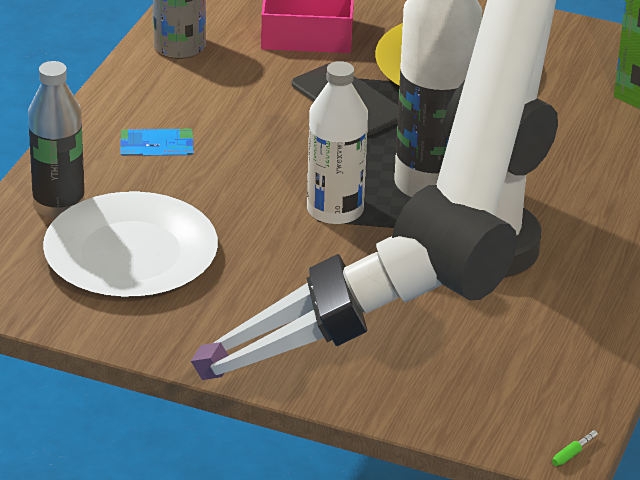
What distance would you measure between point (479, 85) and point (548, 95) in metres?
0.585

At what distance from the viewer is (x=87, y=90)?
301.2cm

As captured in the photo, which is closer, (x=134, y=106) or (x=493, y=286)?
(x=493, y=286)

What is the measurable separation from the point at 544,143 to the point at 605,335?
0.218 m

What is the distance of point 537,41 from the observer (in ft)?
8.182

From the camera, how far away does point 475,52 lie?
2.488 m

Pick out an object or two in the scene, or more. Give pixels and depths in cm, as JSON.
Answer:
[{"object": "cube", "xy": [208, 359], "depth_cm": 243.2}, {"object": "plug", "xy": [572, 449], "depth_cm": 248.9}]

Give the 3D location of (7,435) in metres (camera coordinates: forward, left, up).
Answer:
(3.462, 0.441, -0.276)

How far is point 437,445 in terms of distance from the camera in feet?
8.220

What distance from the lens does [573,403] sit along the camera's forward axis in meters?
2.564

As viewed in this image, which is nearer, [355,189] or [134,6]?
[355,189]

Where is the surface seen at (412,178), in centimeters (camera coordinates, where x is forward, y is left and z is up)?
(283.3, -10.7, 7.1)

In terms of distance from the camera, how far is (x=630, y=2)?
115.83 inches

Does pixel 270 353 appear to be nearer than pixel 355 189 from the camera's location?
Yes

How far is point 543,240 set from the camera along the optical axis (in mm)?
2790

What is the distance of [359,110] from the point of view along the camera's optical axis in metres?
2.732

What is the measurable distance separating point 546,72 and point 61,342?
2.579 feet

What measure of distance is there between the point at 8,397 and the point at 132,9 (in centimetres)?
107.3
